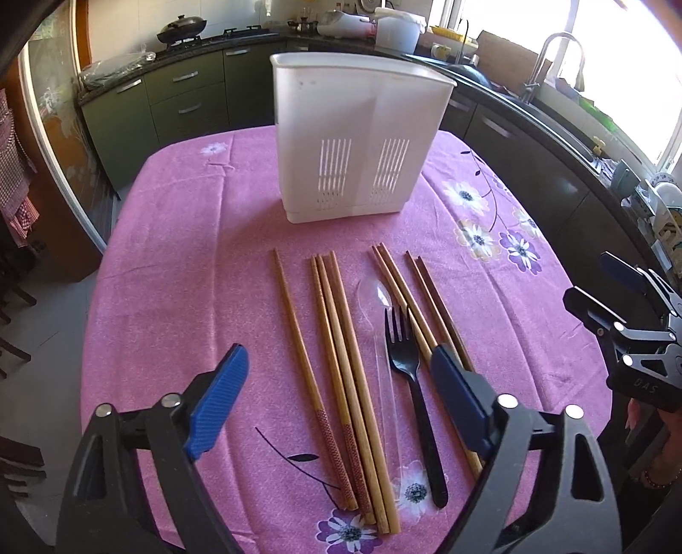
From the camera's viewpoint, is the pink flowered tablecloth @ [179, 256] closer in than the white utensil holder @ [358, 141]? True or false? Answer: False
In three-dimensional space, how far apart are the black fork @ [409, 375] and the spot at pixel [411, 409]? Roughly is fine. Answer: 3 centimetres
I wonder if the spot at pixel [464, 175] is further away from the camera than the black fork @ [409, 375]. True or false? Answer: True
